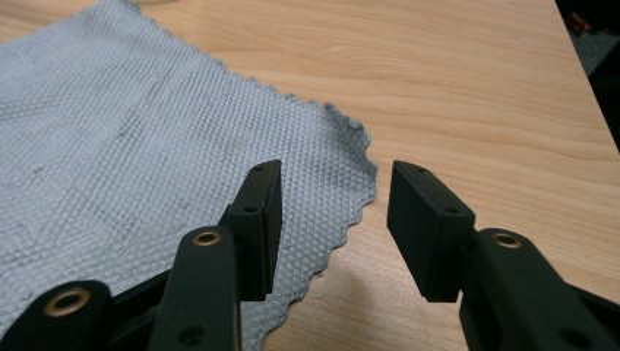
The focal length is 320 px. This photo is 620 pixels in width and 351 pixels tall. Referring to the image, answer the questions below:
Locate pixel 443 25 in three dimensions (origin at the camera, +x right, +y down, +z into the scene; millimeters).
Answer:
(107, -119, 252)

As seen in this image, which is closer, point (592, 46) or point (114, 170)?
point (114, 170)

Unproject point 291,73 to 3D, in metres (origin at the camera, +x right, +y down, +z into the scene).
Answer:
(-0.011, -0.064, 0.201)

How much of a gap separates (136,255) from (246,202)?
0.07m

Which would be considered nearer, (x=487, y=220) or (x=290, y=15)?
(x=487, y=220)

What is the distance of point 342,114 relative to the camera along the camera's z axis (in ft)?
0.54

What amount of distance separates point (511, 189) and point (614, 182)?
0.193 ft

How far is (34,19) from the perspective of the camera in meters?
0.22

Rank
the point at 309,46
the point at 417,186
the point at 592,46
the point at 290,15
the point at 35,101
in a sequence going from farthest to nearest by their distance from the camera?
the point at 592,46
the point at 290,15
the point at 309,46
the point at 35,101
the point at 417,186

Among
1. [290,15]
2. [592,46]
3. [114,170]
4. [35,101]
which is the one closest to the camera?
[114,170]

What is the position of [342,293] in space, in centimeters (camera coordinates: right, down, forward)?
(1.3, 4.6, 12.3)

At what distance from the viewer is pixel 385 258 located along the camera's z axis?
133 millimetres

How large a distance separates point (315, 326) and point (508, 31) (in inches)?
10.66

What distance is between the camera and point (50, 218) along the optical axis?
0.419 feet

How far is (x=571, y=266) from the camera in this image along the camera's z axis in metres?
0.14

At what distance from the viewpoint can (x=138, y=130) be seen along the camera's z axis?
0.531ft

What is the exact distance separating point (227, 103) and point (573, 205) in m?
0.19

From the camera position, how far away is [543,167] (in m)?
0.17

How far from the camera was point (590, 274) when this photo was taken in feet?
0.44

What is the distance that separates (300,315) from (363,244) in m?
0.04

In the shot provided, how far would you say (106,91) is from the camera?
0.573ft

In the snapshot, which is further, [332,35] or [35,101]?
[332,35]

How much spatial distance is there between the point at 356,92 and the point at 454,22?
0.13 metres
